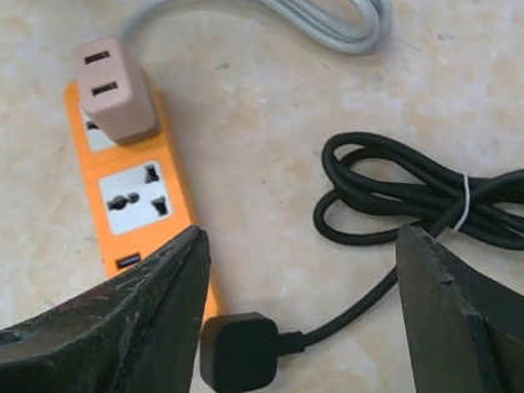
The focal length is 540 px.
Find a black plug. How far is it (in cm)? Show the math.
Pixel: (244, 343)
Edges: (247, 314), (256, 389)
Apparent size = √((256 − 247)² + (389 − 314)²) = 76 px
Real size ≈ 3.7 cm
Depth = focal length × real size ÷ apparent size = 540 × 3.7 ÷ 76 = 26.3 cm
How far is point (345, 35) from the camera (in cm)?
32.9
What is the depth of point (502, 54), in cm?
34.8
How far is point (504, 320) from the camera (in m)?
0.08
